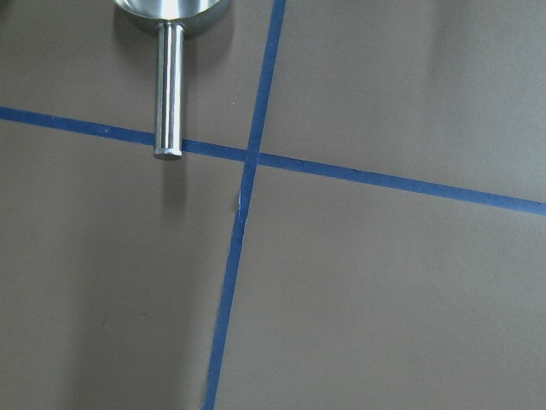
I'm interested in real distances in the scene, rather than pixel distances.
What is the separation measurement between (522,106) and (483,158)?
2.27 inches

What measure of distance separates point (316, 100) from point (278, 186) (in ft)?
0.26

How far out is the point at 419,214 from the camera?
32.8cm

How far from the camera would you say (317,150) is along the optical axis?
0.33m

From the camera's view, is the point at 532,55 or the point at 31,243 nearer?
the point at 31,243

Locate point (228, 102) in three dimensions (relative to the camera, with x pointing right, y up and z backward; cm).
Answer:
(-3.7, 8.2, -32.1)

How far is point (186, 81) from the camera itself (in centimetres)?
32.0

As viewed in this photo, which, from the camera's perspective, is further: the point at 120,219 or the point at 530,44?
the point at 530,44

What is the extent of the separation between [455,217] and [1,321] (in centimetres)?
37.4

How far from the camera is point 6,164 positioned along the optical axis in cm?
31.0

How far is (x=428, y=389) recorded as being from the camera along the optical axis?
0.32m

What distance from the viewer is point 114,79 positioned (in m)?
0.32

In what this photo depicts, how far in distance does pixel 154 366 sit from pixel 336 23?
315 millimetres

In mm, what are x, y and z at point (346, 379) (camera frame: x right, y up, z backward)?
(59, -143, -320)

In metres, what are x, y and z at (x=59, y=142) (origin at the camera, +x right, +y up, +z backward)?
(-0.171, 0.049, -0.313)

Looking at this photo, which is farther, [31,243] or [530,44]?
[530,44]

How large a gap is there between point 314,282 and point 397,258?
0.07 m

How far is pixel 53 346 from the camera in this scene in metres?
0.31

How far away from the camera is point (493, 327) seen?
1.078 feet

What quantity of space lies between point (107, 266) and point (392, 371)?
9.64 inches

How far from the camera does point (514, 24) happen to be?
33.8 cm
